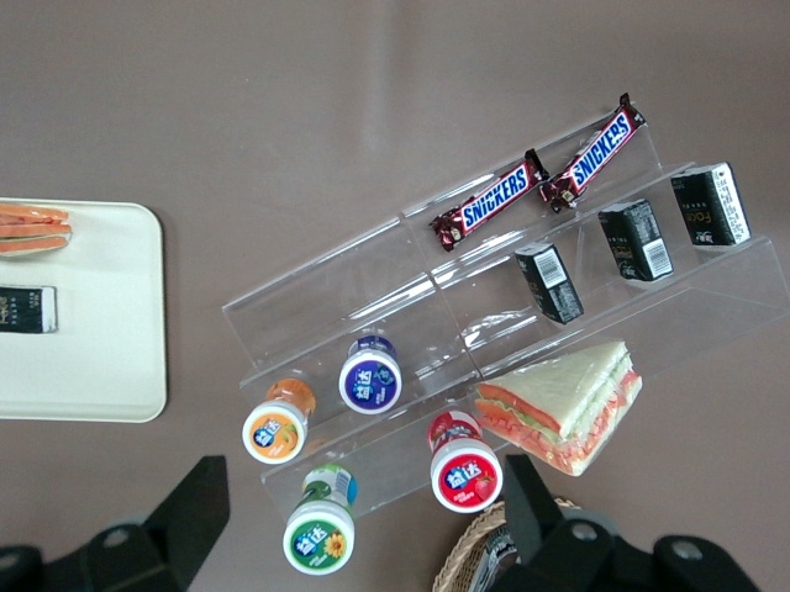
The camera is 57.1 cm above the work surface.
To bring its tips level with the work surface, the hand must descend 42.5 cm.
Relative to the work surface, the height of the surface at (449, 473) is 22.9 cm.
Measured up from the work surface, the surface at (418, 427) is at 14.7 cm.
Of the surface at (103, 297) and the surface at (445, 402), the surface at (103, 297) is lower.
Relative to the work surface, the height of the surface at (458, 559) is 4.1 cm.
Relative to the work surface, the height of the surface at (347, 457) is 14.7 cm.
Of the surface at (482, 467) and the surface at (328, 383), the surface at (328, 383) is lower.
